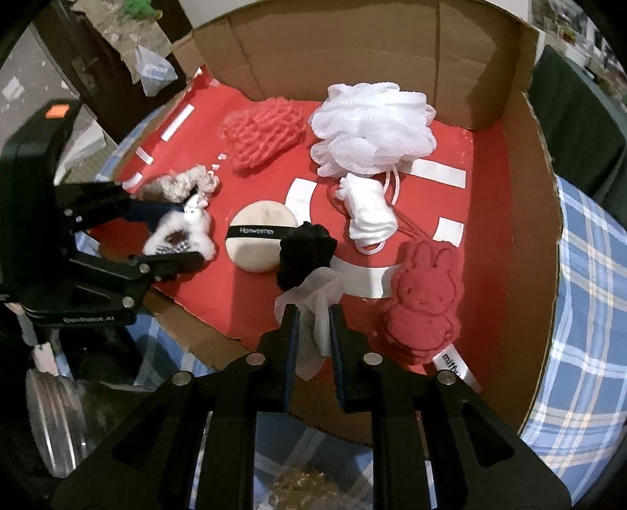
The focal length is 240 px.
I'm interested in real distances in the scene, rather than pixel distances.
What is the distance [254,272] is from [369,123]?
0.417 feet

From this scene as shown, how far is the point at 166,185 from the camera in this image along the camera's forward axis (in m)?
0.184

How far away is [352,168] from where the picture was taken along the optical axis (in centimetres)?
15.6

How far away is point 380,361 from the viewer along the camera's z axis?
7.4cm

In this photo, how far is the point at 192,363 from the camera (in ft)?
0.494

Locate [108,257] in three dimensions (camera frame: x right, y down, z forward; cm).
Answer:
(-20.1, 0.7, 17.6)

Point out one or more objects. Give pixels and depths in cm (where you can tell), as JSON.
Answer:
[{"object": "jar", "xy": [55, 424]}, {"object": "red bunny cloth", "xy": [425, 298], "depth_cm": 11.0}, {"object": "blue checked tablecloth", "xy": [588, 314]}, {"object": "black scrunchie", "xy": [303, 255], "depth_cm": 13.3}, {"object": "white tissue", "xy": [317, 302], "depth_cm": 12.2}]

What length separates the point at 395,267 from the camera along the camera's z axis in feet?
0.493

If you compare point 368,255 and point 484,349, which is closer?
point 484,349

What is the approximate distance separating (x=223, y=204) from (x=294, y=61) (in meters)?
0.173

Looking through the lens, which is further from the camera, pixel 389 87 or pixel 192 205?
pixel 192 205

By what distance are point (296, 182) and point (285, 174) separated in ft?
0.049

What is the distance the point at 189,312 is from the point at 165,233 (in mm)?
65

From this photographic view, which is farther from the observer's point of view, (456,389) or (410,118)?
(410,118)

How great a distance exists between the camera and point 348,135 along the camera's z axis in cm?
14.1

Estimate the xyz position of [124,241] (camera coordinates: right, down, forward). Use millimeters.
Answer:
(-206, -10, 208)

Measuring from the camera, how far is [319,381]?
127mm

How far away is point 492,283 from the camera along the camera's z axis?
0.114m
